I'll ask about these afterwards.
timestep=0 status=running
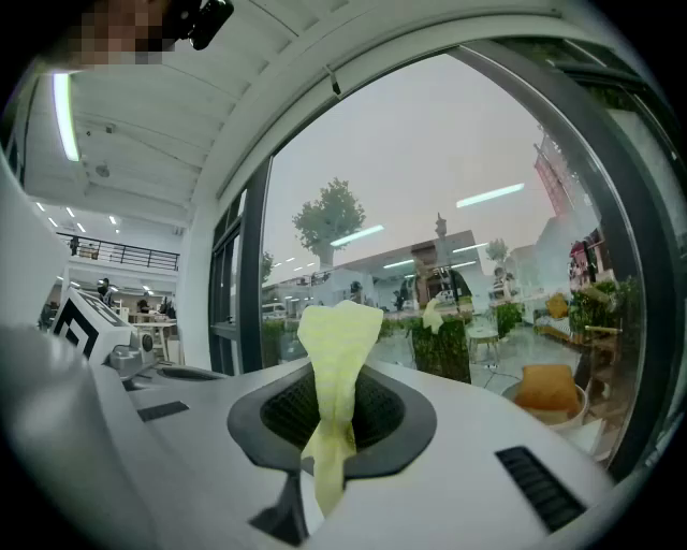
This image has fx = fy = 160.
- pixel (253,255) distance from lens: 0.98 m.
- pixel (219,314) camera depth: 1.30 m.
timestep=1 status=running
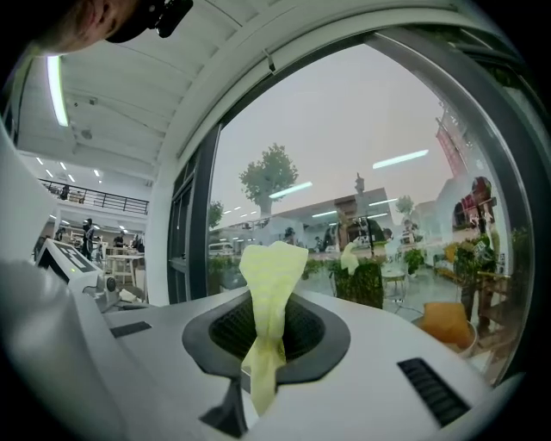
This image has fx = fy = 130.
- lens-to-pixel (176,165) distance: 1.59 m.
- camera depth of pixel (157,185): 1.43 m.
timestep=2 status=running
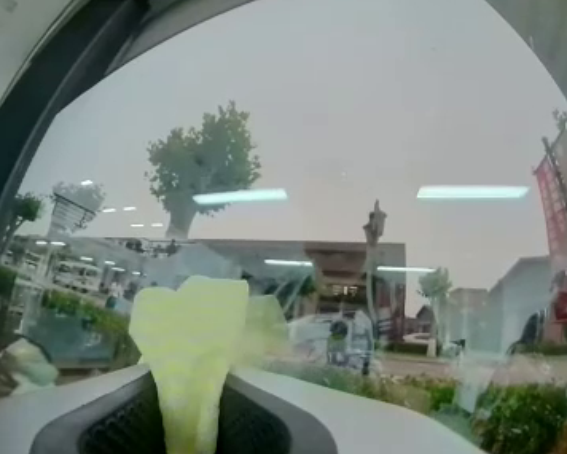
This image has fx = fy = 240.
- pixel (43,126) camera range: 0.45 m.
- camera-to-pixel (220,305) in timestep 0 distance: 1.30 m.
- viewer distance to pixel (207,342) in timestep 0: 1.30 m.
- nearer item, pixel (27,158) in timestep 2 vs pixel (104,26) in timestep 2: Pixel (27,158) in timestep 2.
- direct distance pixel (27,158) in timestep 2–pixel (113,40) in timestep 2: 0.65 m.
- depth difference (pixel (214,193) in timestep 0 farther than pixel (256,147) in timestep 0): 0.47 m.
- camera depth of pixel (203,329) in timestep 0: 1.31 m.
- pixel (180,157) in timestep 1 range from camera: 1.56 m.
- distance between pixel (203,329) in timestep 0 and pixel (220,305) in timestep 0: 0.39 m.
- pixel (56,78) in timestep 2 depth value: 0.48 m.
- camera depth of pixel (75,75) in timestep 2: 0.54 m.
